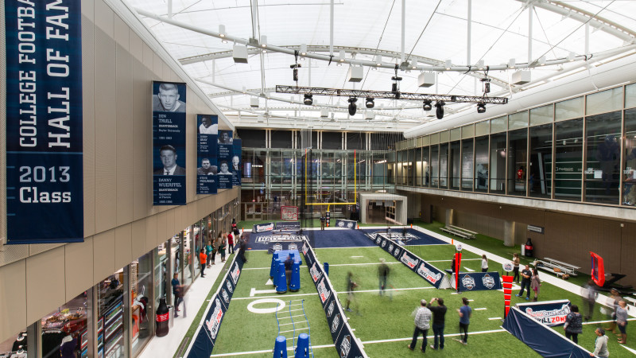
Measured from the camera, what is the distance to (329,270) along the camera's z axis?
1410 centimetres

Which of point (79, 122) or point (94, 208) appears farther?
point (94, 208)

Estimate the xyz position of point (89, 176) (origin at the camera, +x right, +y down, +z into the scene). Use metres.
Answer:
(-3.84, -0.05, 4.89)

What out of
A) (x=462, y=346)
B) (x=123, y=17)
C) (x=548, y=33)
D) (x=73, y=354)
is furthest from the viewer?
(x=548, y=33)

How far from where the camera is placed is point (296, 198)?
95.8 feet

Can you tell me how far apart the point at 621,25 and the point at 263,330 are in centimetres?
1917

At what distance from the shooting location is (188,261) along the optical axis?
1230 centimetres

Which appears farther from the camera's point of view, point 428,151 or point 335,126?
point 335,126

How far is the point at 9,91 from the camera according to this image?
11.2 feet

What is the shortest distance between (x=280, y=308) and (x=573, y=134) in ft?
47.5

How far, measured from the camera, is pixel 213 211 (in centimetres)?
1595

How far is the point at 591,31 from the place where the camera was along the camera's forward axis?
548 inches

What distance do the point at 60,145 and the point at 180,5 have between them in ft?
39.1

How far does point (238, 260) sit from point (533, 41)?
63.7 ft

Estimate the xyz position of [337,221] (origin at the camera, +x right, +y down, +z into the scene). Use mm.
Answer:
(1761, 3845, 26344)

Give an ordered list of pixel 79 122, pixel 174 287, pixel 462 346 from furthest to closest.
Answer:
1. pixel 174 287
2. pixel 462 346
3. pixel 79 122

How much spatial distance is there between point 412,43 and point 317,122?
592 inches

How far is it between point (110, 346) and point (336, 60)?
1124 centimetres

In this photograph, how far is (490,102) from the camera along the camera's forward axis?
15609mm

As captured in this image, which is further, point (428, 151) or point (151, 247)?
point (428, 151)

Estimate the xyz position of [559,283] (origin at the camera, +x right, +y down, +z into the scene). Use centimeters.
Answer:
(1058, 458, 1277)

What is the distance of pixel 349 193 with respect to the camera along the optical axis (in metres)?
30.0

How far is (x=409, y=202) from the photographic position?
97.9ft
